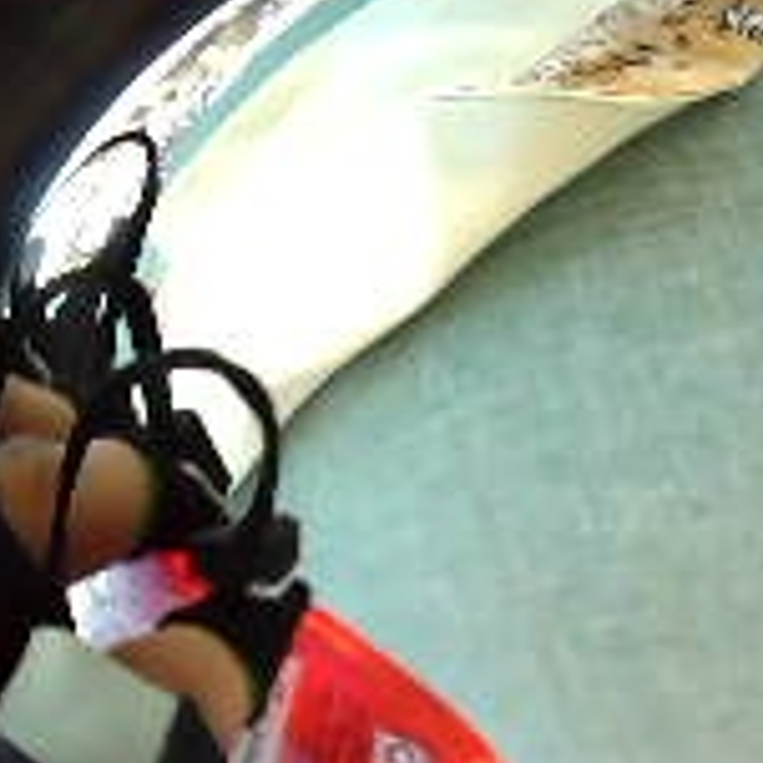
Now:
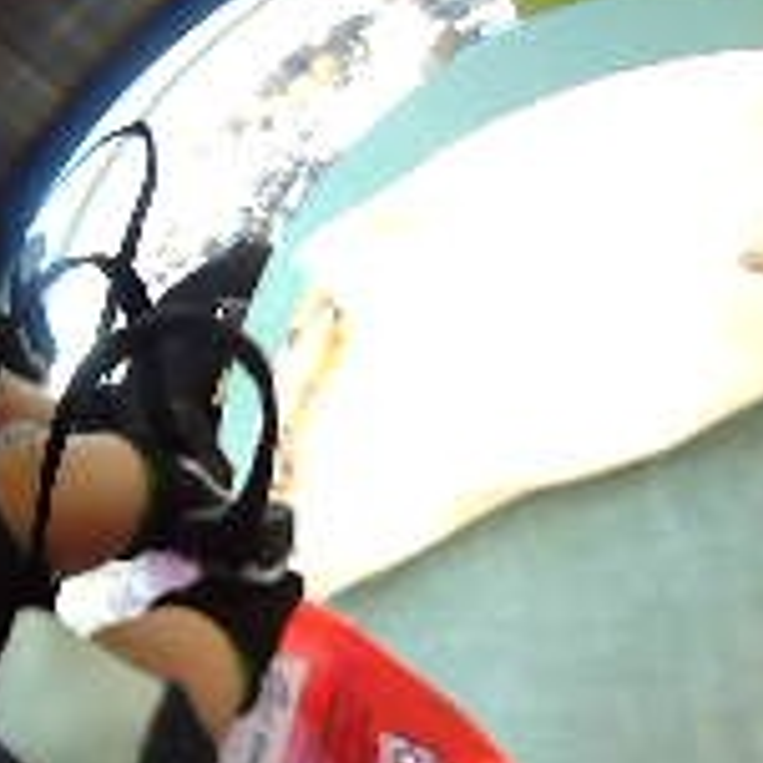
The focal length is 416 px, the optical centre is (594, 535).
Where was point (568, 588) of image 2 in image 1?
[368, 474]
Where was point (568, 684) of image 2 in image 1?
[388, 573]
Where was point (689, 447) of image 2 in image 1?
[460, 299]
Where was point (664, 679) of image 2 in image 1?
[468, 557]
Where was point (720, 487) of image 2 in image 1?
[493, 335]
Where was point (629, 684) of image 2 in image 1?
[438, 566]
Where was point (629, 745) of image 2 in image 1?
[454, 632]
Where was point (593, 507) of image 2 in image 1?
[377, 385]
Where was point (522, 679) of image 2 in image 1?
[353, 575]
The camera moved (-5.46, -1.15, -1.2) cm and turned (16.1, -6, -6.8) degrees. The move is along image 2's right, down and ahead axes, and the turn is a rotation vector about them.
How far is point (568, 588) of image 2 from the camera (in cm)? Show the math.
Match in image 1: (368, 474)
Lens distortion: too large to triangulate
Depth by eye ≈ 15.2 cm
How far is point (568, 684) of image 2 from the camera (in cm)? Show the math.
Match in image 1: (388, 573)
Lens distortion: too large to triangulate
Depth by eye ≈ 15.1 cm
